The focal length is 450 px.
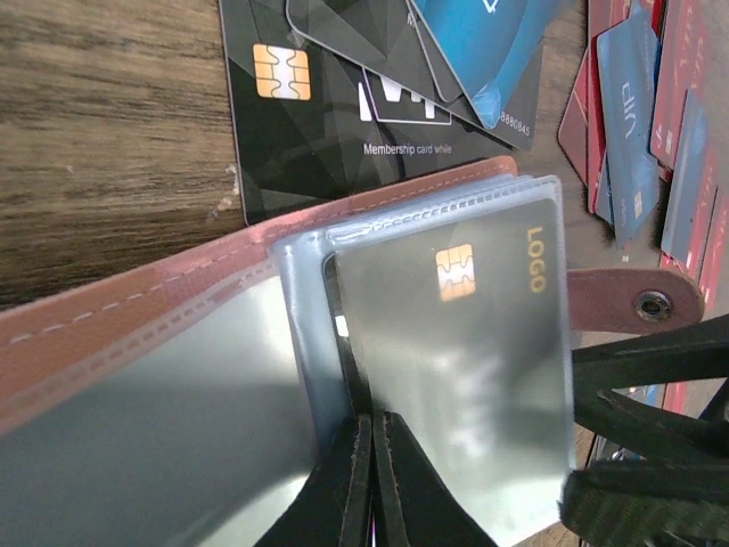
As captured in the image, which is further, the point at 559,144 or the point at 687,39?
the point at 687,39

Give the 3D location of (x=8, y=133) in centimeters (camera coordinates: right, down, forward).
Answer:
(-4.5, -1.8, 5.5)

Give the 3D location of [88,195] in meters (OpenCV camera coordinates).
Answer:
(-0.039, -0.011, 0.061)

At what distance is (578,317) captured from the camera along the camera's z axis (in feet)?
0.43

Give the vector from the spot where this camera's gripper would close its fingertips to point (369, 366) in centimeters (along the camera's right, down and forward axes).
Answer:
(-0.1, -1.7, -0.6)

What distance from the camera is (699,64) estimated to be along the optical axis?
0.24 meters

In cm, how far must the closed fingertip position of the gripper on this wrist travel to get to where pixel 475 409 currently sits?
2.5

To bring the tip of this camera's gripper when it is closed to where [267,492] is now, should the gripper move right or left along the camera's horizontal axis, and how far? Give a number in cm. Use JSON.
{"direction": "left", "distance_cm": 1.9}

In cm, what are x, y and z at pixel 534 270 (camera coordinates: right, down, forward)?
(3.8, -0.2, 10.1)

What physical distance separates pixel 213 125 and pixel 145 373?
4.0 cm

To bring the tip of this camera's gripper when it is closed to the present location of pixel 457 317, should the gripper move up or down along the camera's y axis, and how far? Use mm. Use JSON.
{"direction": "up", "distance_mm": 26}

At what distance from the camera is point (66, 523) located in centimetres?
6.0

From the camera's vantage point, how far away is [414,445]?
7.5cm

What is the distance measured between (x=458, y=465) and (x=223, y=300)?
6.8cm

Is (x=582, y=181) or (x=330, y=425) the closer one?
(x=330, y=425)

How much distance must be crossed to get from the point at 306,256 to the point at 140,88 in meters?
0.04

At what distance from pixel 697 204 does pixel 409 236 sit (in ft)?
0.89

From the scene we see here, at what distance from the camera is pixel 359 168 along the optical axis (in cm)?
9.2

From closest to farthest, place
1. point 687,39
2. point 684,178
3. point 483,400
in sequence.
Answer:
point 483,400
point 687,39
point 684,178

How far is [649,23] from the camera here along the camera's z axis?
0.607 ft

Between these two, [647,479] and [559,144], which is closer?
[647,479]

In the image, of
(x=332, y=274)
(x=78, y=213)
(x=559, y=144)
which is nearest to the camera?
(x=78, y=213)

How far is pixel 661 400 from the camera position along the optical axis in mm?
275

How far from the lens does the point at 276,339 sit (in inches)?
3.09

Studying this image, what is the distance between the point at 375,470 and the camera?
0.241ft

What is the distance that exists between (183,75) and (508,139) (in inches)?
3.49

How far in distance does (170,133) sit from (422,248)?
49mm
